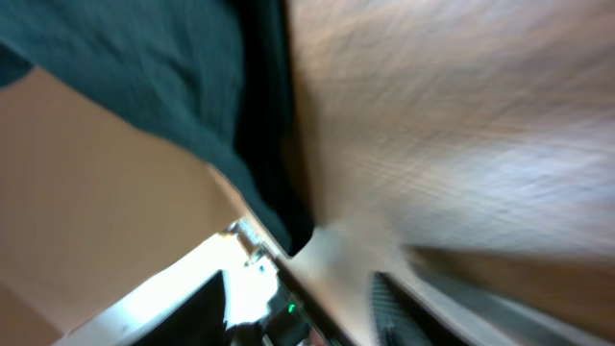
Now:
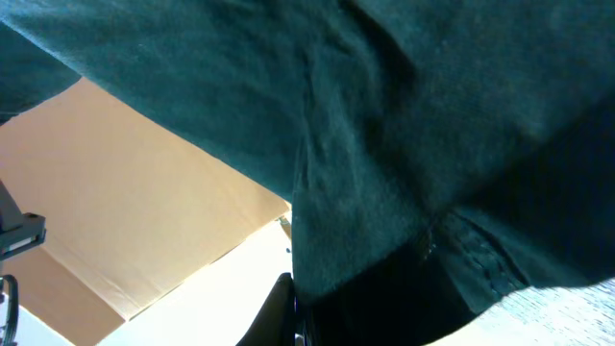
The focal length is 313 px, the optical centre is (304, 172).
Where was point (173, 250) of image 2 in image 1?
[120, 259]
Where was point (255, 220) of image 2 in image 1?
[205, 228]
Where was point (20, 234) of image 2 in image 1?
out of view
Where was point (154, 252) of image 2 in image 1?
[99, 261]
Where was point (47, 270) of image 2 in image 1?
out of view
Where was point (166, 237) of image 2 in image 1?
[113, 246]
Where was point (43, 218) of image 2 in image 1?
out of view
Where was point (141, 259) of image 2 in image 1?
[85, 268]
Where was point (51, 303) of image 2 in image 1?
out of view
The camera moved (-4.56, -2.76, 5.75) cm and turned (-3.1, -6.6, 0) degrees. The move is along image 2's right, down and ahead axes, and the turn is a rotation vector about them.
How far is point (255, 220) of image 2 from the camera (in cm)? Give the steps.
Same point in image 1: (205, 228)
Lens distortion: small
Without the rotation = (205, 228) rotated by (3.1, 6.6, 0) degrees = (244, 209)
Disparity in x = 244 - 255 = -11 px
Pixels from centre = 244 - 304 = -60 px
Depth = (focal length * move right - pixels from centre * move ahead) / disparity = (313 * (-4.56) - (-60) * 5.75) / (-11) = (-1427.28 - (-345)) / (-11) = -1082.28 / (-11) = 98.4 cm
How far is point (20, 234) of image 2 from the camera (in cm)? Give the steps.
Same point in image 1: out of view, so can't triangulate
Estimated depth ~ 26.5 cm
